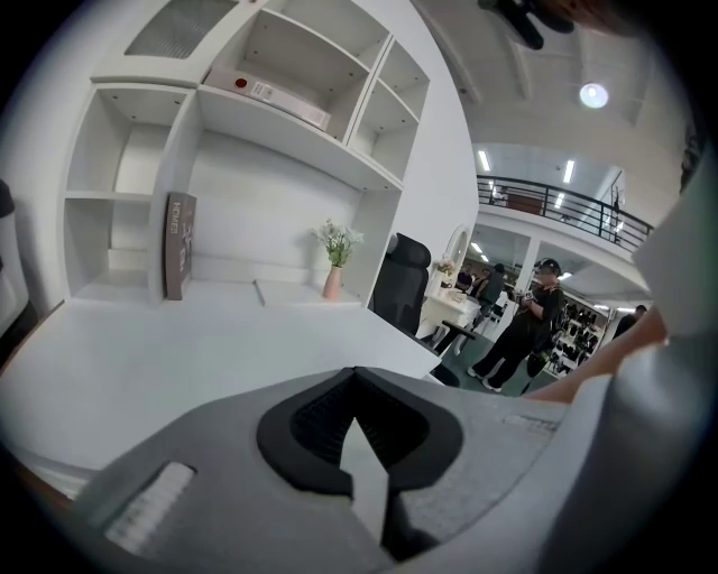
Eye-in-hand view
depth from camera for the surface at (436,158)
Give it in metres.
I'd say 1.045 metres.
How far off is the surface at (248,196) from whoever took this picture? Give it in metres.
I'd estimate 0.505 metres.
Tell me the distance between the surface at (248,196) and the surface at (436,158). Give it in metres.
Roughly 1.303 metres.
How far into the scene is the surface at (307,158), counting from the camera? Give it in metres.
It's 0.525 metres away.
Between the surface at (457,204) and the surface at (407,256), which is further from where the shot was taken?
The surface at (457,204) is deeper.
